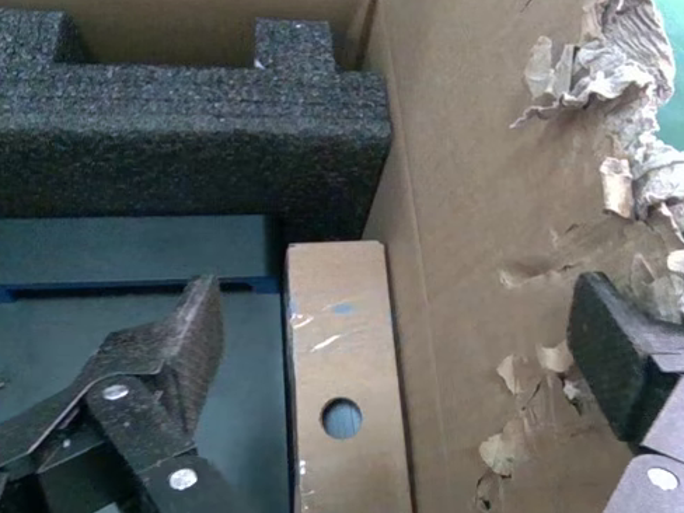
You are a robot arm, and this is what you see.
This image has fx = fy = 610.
Q: does the spot at (x=49, y=233) sit closer to the lens than the spot at (x=143, y=446) does
Return a boolean.
A: false
Q: Given the spot at (x=373, y=219) and the spot at (x=154, y=335), return the one farther from the camera.
A: the spot at (x=373, y=219)
Q: Quick one: depth of the spot at (x=136, y=299)?
A: approximately 34.5 cm
Q: Camera distance of the spot at (x=311, y=271)?
A: approximately 30.6 cm
Q: the camera and the spot at (x=360, y=91) less than 54 cm apart? Return a boolean.
A: true
Q: Q: distance between the spot at (x=143, y=446) and the spot at (x=311, y=271)?
A: approximately 21.6 cm
Q: How far does the spot at (x=154, y=335) sit from the spot at (x=136, y=299)?
A: approximately 23.4 cm
